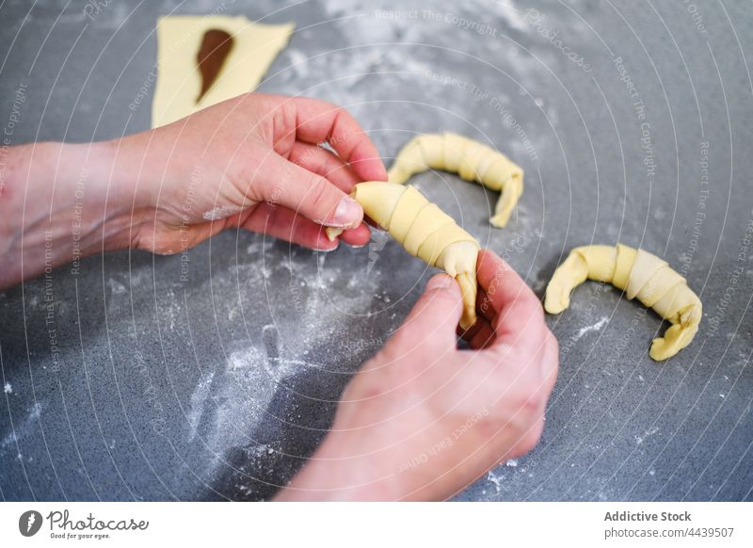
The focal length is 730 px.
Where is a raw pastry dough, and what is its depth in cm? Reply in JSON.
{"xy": [634, 283], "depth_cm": 43.7}
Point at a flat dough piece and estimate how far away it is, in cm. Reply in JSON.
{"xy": [231, 73], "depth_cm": 51.5}
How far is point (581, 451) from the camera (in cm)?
41.8
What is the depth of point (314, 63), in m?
0.530
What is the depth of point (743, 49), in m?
0.500
